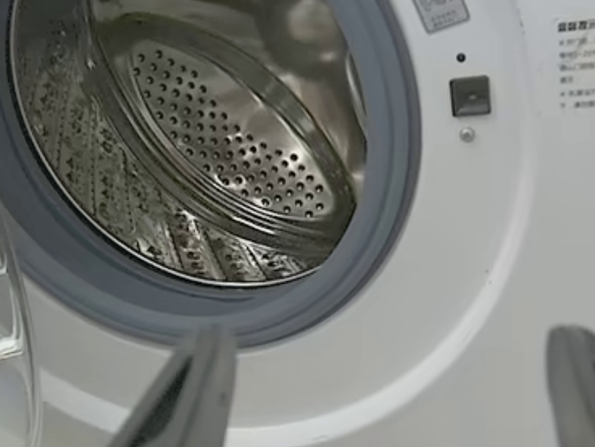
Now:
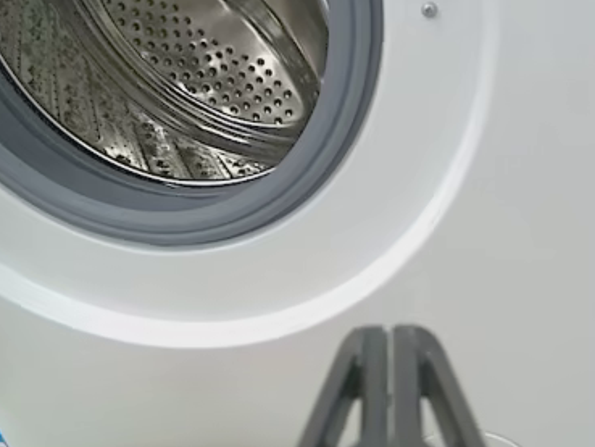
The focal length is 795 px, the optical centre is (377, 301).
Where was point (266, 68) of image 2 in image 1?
[299, 163]
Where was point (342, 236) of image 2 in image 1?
[372, 348]
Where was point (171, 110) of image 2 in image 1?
[204, 201]
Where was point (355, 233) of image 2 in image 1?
[385, 346]
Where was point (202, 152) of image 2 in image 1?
[232, 243]
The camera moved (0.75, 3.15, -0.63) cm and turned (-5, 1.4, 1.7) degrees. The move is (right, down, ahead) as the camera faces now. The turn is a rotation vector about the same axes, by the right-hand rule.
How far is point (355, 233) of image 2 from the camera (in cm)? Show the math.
In image 1: (385, 346)
Lens distortion: small
With the camera's turn undone = (385, 346) rotated by (5, -1.4, -1.7) degrees = (366, 277)
Disparity in y = 277 - 233 = 44 px
Pixels from centre = 277 - 301 = -24 px
Depth = (focal length * move down - pixels from centre * move ahead) / disparity = (795 * 3.15 - (-24) * (-0.63)) / 44 = (2504.25 - 15.12) / 44 = 2489.13 / 44 = 56.6 cm
